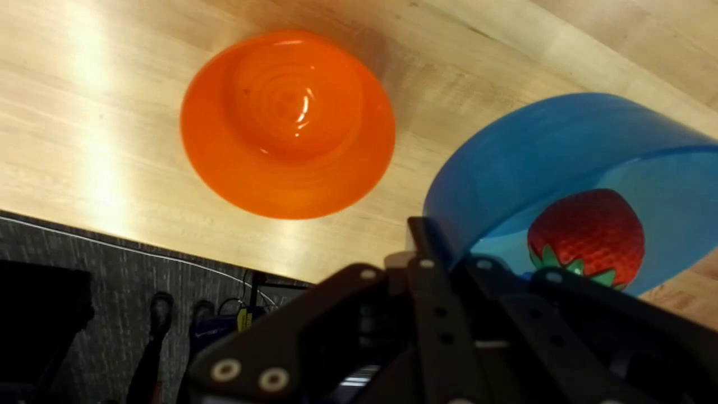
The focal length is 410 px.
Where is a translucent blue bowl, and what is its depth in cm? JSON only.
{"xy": [533, 156], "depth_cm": 12.6}
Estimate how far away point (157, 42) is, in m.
0.239
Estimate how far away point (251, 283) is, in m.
2.108
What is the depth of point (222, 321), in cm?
78.4
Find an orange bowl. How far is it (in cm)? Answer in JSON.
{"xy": [289, 184], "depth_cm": 29.1}
